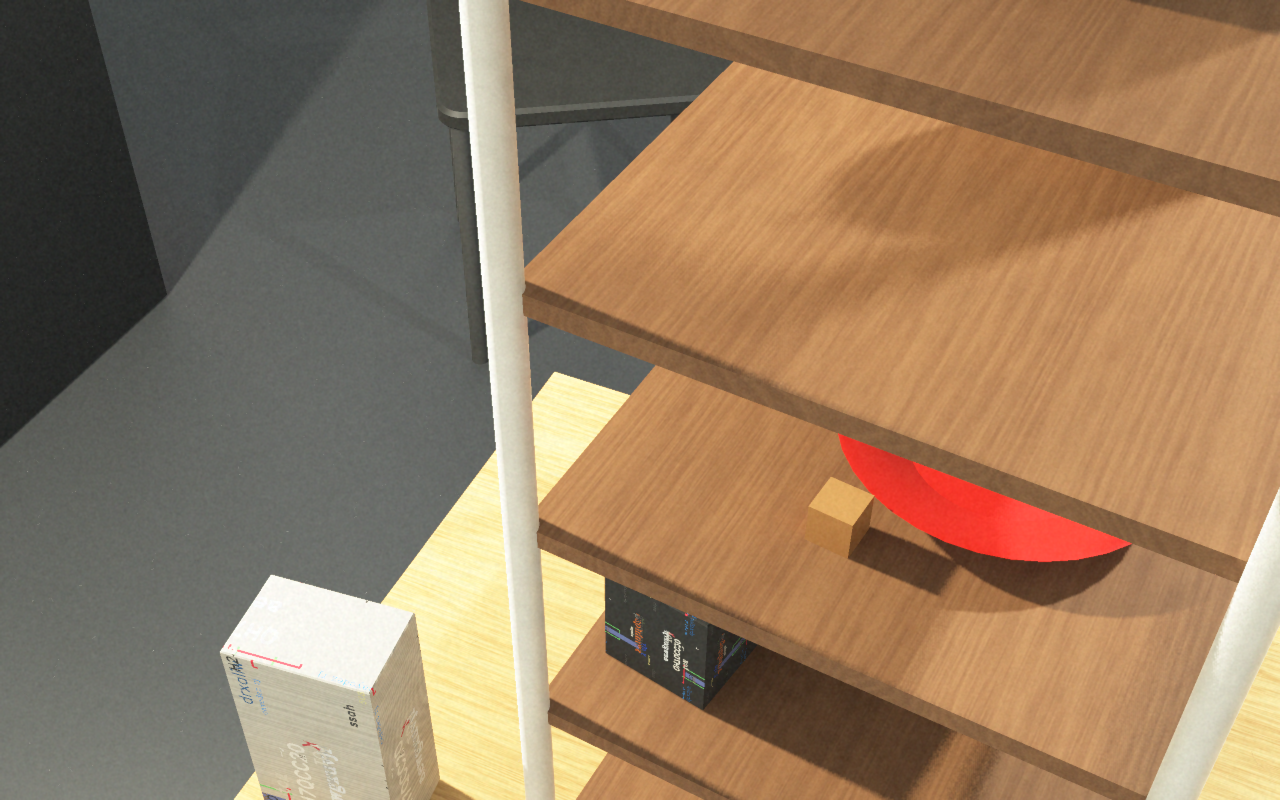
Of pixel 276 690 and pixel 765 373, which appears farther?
pixel 276 690

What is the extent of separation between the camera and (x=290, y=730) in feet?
2.833

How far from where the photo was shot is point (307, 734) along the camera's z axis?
2.822 feet

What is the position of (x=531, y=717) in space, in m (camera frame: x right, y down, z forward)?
(-0.059, 0.173, 0.813)

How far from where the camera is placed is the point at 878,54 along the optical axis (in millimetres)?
475

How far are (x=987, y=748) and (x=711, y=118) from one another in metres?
0.367

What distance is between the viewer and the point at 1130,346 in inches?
23.45

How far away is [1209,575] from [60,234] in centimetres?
189.9

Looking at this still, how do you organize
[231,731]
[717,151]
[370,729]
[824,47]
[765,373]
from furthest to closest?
[231,731] > [370,729] > [717,151] > [765,373] > [824,47]

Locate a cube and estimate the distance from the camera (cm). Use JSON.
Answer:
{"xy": [839, 517], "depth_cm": 69.4}

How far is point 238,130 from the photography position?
2.847 metres

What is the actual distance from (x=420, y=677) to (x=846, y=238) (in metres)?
0.401

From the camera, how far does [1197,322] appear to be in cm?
60.7

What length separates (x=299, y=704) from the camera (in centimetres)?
84.1

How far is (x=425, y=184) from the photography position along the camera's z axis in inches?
107.00

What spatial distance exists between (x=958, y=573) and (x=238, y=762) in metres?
1.333

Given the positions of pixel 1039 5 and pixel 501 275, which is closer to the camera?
pixel 1039 5

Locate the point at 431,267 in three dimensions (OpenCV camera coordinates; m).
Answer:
(-0.356, -0.226, 2.537)
